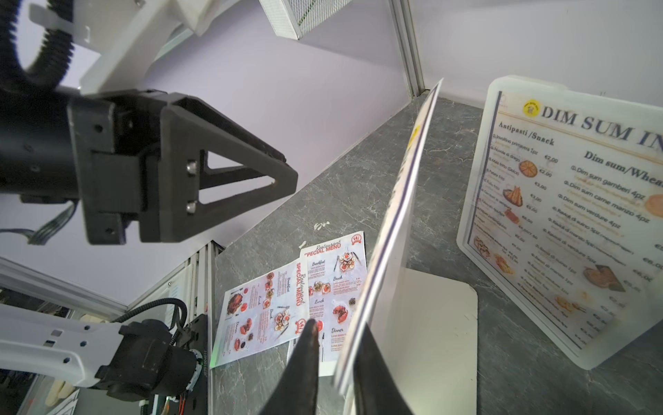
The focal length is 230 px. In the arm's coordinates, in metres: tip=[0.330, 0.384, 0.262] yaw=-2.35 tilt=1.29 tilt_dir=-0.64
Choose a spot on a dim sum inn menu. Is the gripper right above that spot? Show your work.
Dim sum inn menu: pixel (560, 231)
Spot straight below the gripper: (434, 412)
Error right in the image ≈ 0.150 m
Error up in the image ≈ 0.095 m
Image right, in the arm's axes = (cos(yaw), sin(yaw)) = (cos(-2.35), sin(-2.35)) = (-0.703, -0.711)
Image up, in the arm's axes = (-sin(yaw), cos(yaw)) = (0.711, -0.703)
Move = error right · image right + error up · image up = 0.150 · (-0.703, -0.711) + 0.095 · (0.711, -0.703) = (-0.038, -0.173) m
Target = tip + move = (0.330, 0.384) + (-0.038, -0.173) = (0.292, 0.211) m
Length of the move = √((-0.038)² + (-0.173)²) = 0.177 m
Lined up (within 0.02 m)? 0.177 ≥ 0.02, so no
